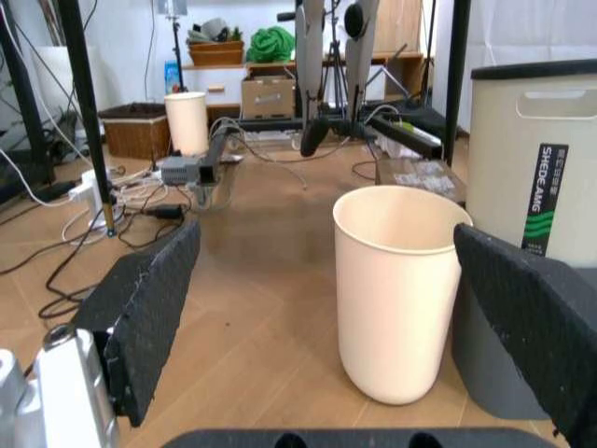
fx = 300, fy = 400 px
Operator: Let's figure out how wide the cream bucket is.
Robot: approximately 0.190m
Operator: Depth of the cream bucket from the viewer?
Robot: approximately 0.451m
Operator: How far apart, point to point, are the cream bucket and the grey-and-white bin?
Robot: approximately 0.198m
